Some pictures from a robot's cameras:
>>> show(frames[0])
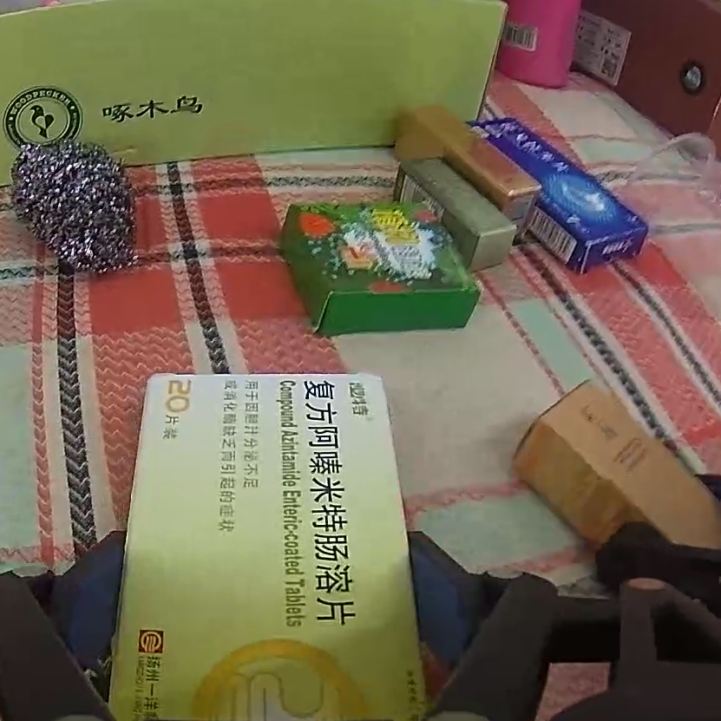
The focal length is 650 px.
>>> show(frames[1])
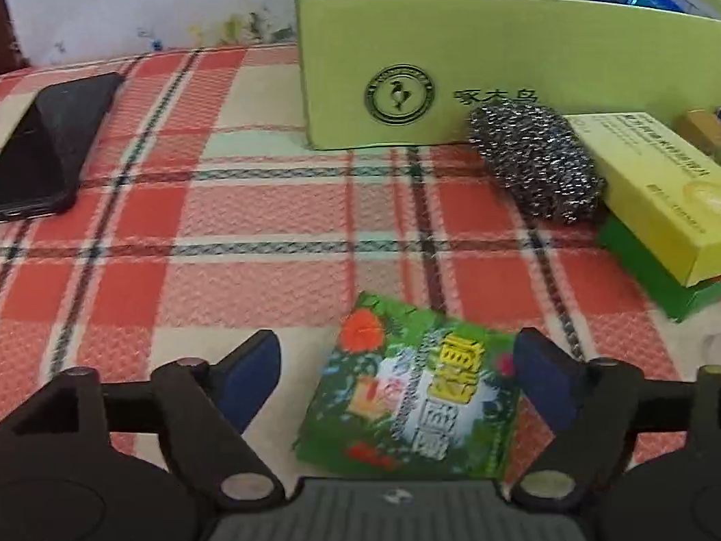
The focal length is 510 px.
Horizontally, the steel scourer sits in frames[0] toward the left.
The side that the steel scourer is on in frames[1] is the right.
